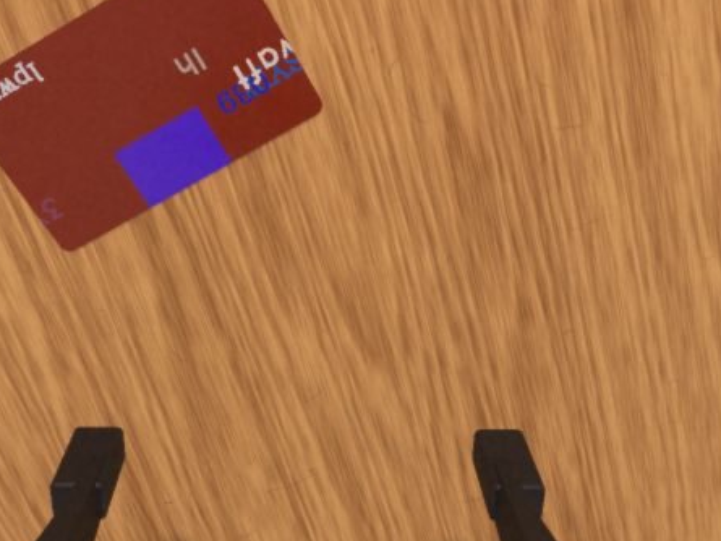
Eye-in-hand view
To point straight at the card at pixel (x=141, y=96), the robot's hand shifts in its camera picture up.
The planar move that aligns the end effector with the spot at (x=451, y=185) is 0.043 meters to the right and 0.021 meters up.
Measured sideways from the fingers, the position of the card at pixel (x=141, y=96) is 0.043 meters to the left.
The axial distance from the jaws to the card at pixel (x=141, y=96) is 0.085 meters.
